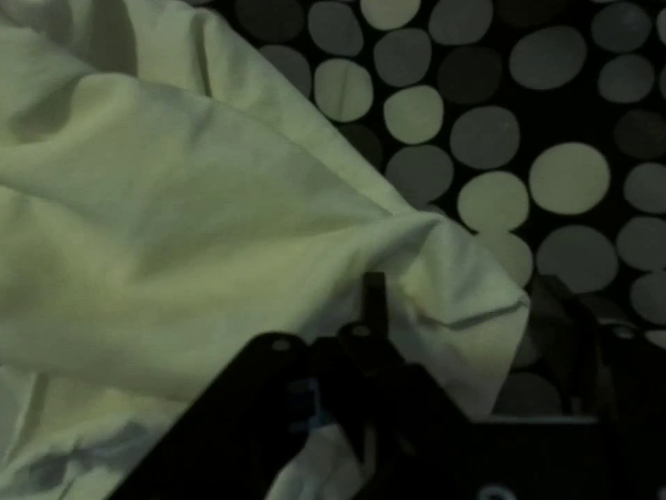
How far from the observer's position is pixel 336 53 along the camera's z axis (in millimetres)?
234

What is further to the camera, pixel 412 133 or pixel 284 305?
pixel 412 133

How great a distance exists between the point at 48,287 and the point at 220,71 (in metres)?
0.10

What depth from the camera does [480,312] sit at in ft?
0.58

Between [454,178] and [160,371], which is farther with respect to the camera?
[454,178]

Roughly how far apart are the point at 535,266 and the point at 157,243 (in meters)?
0.15

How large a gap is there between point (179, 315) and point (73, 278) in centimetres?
3.8

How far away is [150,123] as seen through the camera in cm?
17.6

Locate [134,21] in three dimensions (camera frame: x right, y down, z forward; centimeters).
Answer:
(-7.6, -8.8, 20.1)

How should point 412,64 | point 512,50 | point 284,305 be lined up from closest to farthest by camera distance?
point 284,305 → point 512,50 → point 412,64

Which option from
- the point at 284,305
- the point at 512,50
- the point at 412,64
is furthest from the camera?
the point at 412,64

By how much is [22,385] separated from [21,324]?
0.072 ft

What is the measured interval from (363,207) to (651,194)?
11.4 cm

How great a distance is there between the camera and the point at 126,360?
169mm

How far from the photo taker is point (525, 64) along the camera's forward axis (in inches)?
8.36

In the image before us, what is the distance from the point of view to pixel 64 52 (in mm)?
180

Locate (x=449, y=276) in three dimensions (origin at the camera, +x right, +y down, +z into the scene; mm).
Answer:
(41, 9, 176)

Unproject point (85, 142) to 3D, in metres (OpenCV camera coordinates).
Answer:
(-0.082, -0.036, 0.175)

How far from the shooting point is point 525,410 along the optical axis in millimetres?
206

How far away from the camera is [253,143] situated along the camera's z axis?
18.3cm

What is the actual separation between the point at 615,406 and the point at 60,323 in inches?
6.42

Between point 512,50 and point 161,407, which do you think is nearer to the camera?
point 161,407

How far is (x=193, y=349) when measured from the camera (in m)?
0.17
